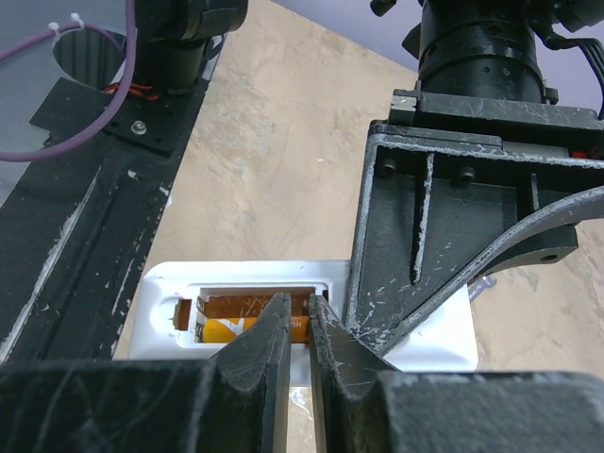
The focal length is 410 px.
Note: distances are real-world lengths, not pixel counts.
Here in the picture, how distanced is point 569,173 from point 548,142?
0.017 metres

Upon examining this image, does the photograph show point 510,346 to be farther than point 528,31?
Yes

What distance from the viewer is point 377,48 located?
682 millimetres

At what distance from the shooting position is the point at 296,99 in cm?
51.6

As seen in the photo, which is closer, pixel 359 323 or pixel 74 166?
pixel 359 323

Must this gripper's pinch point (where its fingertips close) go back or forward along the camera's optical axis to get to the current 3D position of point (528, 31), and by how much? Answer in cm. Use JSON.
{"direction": "forward", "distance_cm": 4.1}

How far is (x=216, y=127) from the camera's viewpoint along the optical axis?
0.434 metres

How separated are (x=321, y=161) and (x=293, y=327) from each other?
34.6 cm

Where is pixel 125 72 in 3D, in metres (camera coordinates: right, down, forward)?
(-0.141, -0.124, 0.329)

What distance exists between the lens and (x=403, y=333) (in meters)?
0.139

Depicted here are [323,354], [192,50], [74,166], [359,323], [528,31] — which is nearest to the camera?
[323,354]

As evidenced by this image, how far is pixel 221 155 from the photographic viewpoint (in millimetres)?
417

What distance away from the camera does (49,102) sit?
0.366 meters

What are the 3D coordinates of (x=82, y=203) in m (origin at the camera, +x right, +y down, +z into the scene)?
(-0.177, -0.019, 0.331)

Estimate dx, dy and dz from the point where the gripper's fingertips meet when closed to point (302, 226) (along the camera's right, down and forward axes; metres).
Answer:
(0.001, -0.029, 0.265)

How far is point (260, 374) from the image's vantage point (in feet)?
0.244

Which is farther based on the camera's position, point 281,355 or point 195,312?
point 195,312

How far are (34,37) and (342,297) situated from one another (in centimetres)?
41.6

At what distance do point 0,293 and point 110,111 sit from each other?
15.0 centimetres

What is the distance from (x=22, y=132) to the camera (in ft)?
1.118

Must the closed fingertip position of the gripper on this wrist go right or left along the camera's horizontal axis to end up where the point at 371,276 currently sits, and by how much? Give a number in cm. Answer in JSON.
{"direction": "right", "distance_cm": 2.5}

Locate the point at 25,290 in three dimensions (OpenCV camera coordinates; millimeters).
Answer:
(-191, 44, 281)

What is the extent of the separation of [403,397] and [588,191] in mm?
145

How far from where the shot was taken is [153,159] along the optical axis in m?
0.384

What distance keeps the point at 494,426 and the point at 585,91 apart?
886 millimetres

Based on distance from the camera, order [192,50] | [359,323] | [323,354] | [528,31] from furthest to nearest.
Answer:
[192,50] > [528,31] > [359,323] > [323,354]

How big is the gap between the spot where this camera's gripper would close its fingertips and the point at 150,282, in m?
0.062
